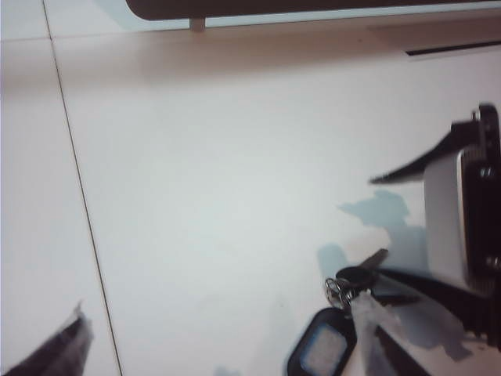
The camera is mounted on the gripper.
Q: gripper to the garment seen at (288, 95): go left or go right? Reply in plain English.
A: This photo doesn't show any garment.
Q: how far up or down should you move the gripper, in its own frame, to line up on the fob seen at (322, 352), in metres? Reply in plain English.
A: Just 0.139 m down.
